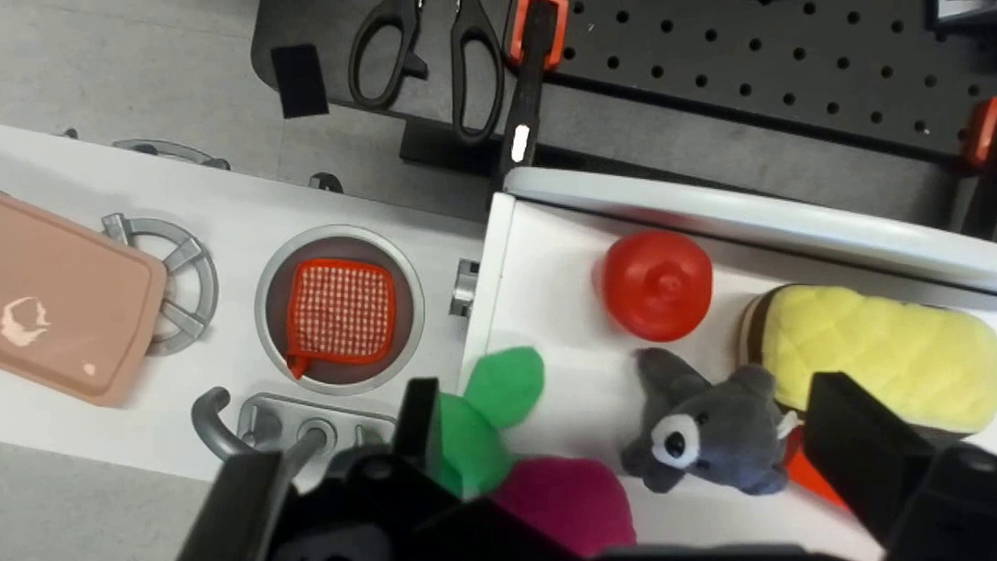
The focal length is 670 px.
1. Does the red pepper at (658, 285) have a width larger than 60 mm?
No.
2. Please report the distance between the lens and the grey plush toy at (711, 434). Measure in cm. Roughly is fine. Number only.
23
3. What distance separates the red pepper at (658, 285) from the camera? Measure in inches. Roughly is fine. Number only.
9
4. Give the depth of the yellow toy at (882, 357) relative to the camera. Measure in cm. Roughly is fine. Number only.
23
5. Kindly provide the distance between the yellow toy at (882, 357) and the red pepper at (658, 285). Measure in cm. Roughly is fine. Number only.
8
